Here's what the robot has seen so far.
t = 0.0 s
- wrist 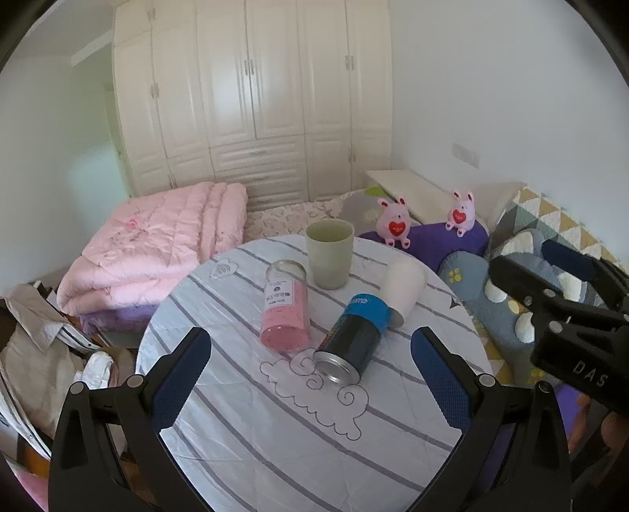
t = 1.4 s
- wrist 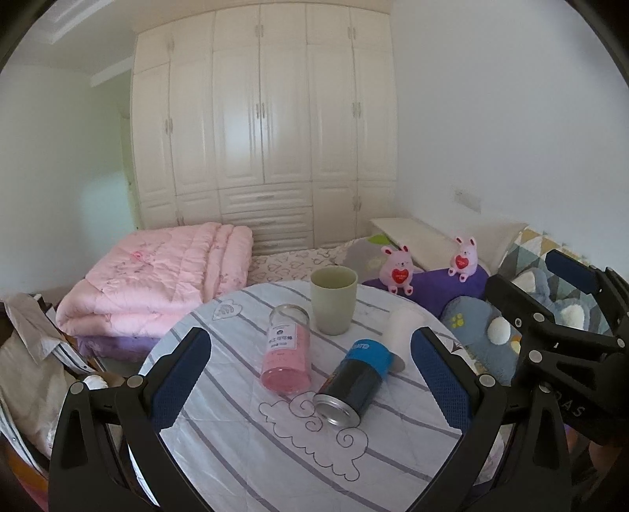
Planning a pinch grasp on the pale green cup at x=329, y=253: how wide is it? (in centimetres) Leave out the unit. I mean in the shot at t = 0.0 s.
7.1
